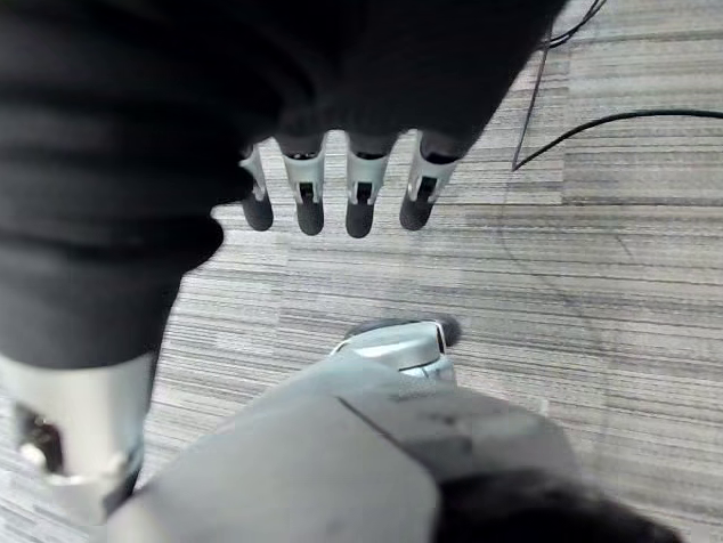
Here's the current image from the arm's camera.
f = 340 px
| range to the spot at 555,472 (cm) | 14.6 |
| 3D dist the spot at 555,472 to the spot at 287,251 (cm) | 61.1 |
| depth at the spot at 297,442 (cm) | 9.4 |
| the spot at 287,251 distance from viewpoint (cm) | 69.7 |
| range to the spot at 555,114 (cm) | 61.6 |
